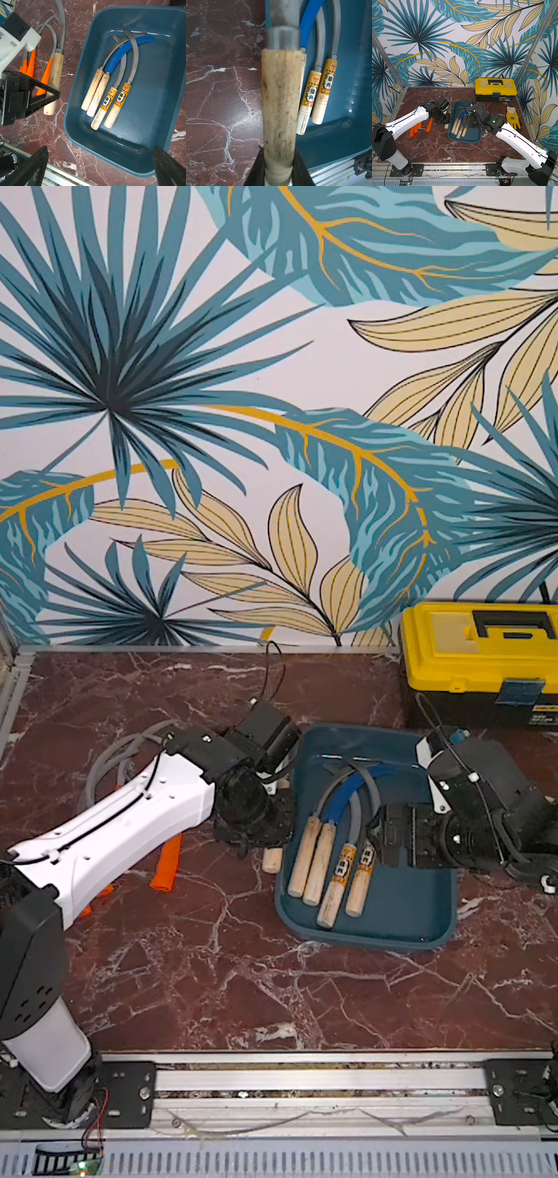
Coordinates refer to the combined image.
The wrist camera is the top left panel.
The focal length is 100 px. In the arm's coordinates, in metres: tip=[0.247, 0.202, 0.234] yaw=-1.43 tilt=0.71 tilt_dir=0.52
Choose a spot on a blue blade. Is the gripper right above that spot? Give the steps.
Blue blade: pixel (124, 53)
Where the gripper would land: (123, 125)
Error right in the image ≈ 0.012 m
Error up in the image ≈ 0.195 m
Image right, in the arm's axes = (cos(yaw), sin(yaw)) = (cos(-1.43), sin(-1.43)) = (0.140, -0.990)
Image up, in the arm's axes = (-sin(yaw), cos(yaw)) = (0.990, 0.140)
Move = error right × image right + error up × image up = 0.012 × (0.140, -0.990) + 0.195 × (0.990, 0.140) = (0.195, 0.015) m
Target = tip + move = (0.247, 0.202) + (0.195, 0.015) = (0.442, 0.217) m
Length of the move = √(0.195² + 0.015²) = 0.196 m
Lined up (within 0.02 m)? 0.196 ≥ 0.02, so no
